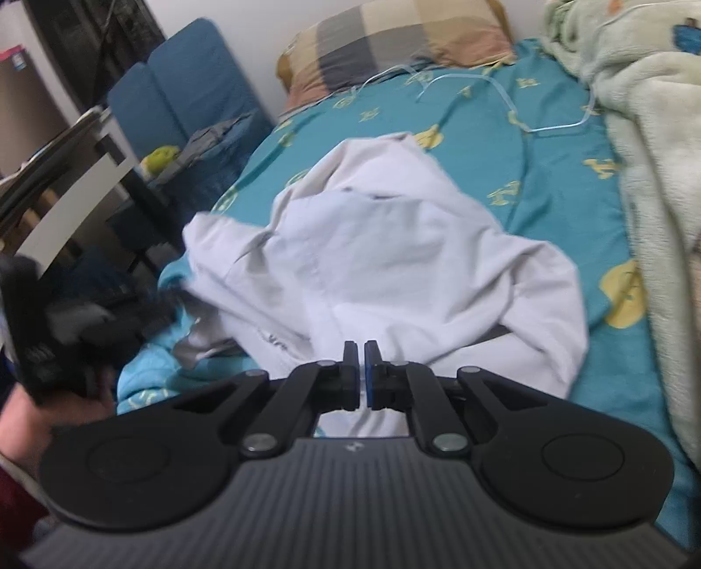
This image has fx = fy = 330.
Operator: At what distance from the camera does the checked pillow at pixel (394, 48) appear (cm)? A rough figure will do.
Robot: Looks like 77 cm.
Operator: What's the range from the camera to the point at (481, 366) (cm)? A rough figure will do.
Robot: Roughly 18 cm.
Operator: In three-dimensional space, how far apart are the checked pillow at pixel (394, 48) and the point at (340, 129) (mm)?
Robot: 409 mm
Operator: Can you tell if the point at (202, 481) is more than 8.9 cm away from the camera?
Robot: no
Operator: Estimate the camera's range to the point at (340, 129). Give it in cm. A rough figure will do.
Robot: It's 62 cm away.
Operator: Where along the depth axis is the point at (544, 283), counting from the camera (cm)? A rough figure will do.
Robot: Roughly 19 cm from the viewpoint.
